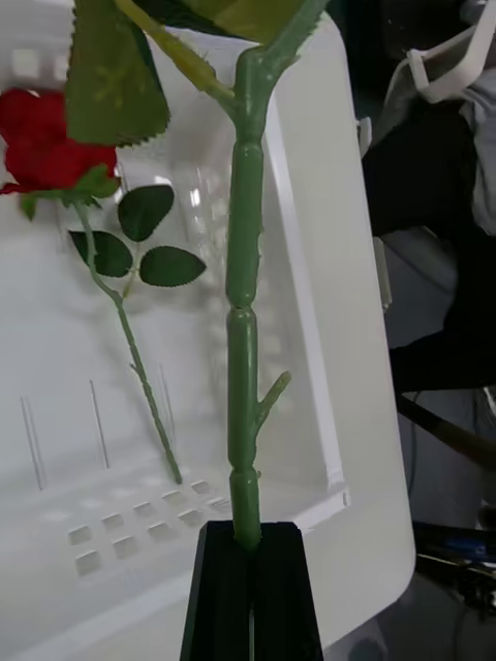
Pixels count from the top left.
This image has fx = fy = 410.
**Question:** What is the depth value of the rose stem at (245,341), in inches? Just the number.
**Answer:** 3.3

**Question:** what depth is the spot at pixel (92,425) at
Use inches. Just the number.
**Answer:** 12.9

**Question:** Can you tell me which is farther away, the spot at pixel (332,457) or the spot at pixel (288,123)?
**Answer:** spot at pixel (288,123)

**Question:** Determine whether the spot at pixel (367,574) is positioned farther from the camera than the spot at pixel (42,543).
**Answer:** yes

